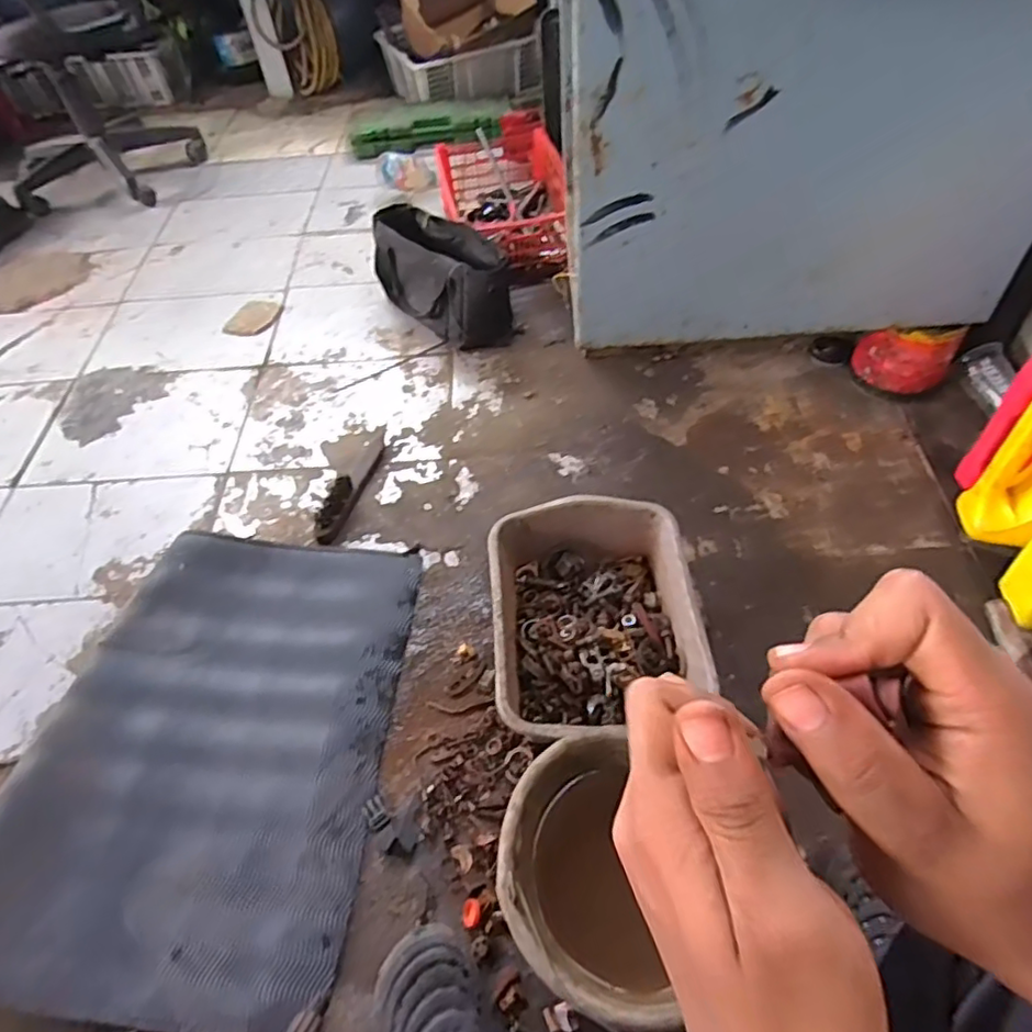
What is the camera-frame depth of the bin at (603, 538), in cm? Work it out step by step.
Edge pixels: (598, 494), (598, 733)
Physical span parallel to the image plane ≈ 33.3 cm
Span in the image = 733 − 494 = 239 px
Focal length ≈ 670 px
Depth = focal length × physical span ÷ span in the image = 670 × 33.3 ÷ 239 = 93.4 cm
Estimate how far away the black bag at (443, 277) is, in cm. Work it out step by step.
Edge pixels: (372, 223), (514, 329)
Physical span parallel to the image plane ≈ 37.4 cm
Span in the image = √((514 − 372)² + (329 − 223)²) = 177 px
Depth = focal length × physical span ÷ span in the image = 670 × 37.4 ÷ 177 = 141.6 cm
